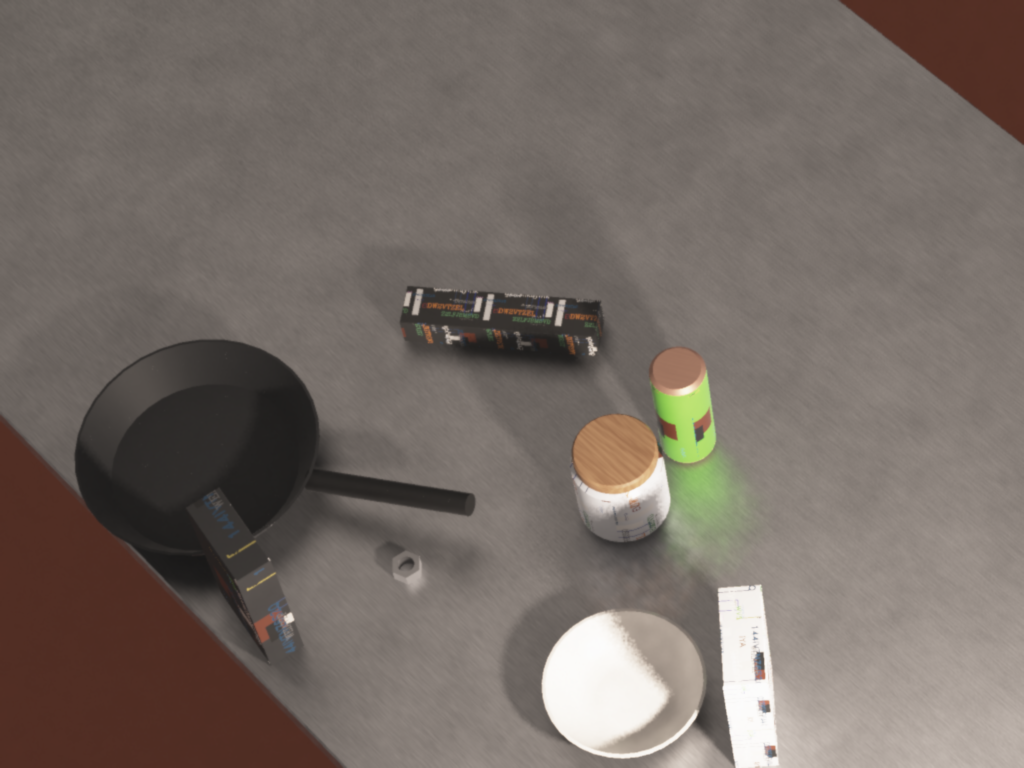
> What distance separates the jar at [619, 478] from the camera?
3.08 m
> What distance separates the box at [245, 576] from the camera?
3.00 m
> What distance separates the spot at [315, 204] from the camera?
3.41 m
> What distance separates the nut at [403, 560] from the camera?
3.18 m
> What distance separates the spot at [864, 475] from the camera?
3.17 m
